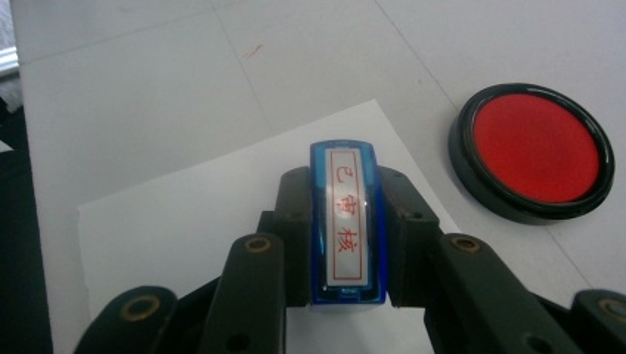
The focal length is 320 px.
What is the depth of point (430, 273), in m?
0.072
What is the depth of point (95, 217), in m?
0.137
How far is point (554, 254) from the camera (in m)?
0.136
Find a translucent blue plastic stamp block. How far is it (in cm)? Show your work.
Pixel: (349, 261)
Opposite edges: (347, 140), (349, 302)
Size in pixels = √((349 − 347)² + (302 − 140)²) = 162 px
True size ≈ 4.4 cm
Distance = focal length × true size / size in pixels = 320 × 4.4 / 162 = 8.7 cm
